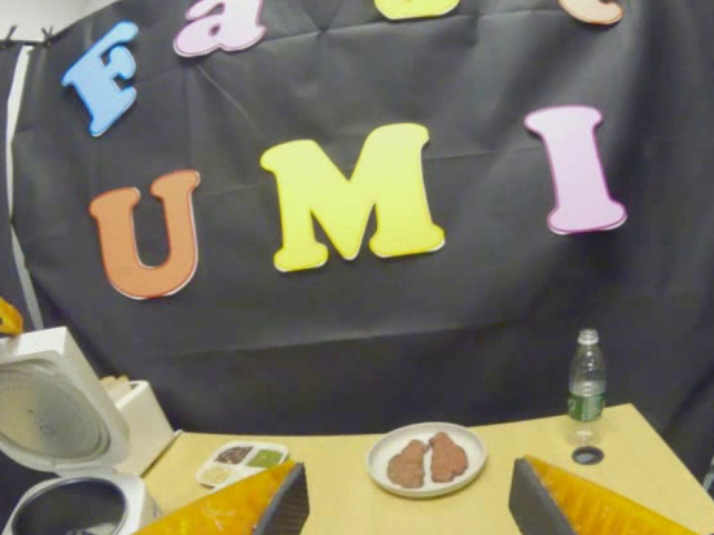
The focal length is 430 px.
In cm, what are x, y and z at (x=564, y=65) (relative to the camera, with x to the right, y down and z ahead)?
(45.2, -54.6, 77.2)

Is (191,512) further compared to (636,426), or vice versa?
(636,426)

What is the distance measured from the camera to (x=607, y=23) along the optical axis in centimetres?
75.3

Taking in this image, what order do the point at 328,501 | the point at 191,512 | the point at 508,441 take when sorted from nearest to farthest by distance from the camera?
1. the point at 191,512
2. the point at 328,501
3. the point at 508,441

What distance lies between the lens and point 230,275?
0.874 m

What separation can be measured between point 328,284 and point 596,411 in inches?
22.42

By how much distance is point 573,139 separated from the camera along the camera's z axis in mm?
754

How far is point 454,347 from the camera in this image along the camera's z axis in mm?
799

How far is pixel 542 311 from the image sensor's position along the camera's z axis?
767 millimetres

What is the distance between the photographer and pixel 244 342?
869 mm

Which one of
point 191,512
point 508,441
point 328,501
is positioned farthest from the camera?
point 508,441

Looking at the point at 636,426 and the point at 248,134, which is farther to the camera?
the point at 248,134

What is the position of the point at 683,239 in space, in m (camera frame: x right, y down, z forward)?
(0.699, -0.092, 0.704)

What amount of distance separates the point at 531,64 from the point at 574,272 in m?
0.544

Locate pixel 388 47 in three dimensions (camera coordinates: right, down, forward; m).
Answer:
(0.054, -0.576, 0.835)

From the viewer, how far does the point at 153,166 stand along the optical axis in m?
0.889

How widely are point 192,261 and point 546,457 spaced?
2.709ft

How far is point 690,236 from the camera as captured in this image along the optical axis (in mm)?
701

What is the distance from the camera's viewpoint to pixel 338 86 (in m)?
0.852

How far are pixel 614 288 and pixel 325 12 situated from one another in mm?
984

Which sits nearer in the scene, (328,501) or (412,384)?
(328,501)

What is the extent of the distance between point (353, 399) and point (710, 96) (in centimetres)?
121.9

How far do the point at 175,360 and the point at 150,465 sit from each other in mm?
286
